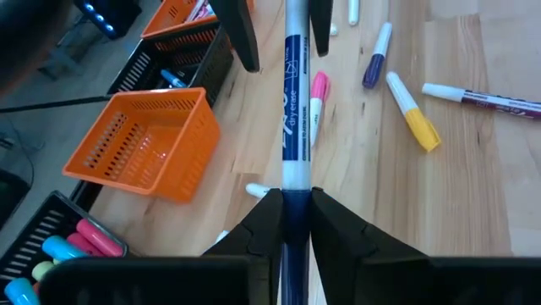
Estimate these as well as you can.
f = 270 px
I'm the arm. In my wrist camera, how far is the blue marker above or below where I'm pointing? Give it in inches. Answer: up 1.4 inches
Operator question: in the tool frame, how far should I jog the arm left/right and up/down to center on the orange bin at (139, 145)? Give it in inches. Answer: left 7.2 inches / down 2.1 inches
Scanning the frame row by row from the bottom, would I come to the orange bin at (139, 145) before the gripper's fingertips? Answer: no
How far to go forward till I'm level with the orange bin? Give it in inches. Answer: roughly 9.4 inches
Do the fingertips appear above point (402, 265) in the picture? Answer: yes
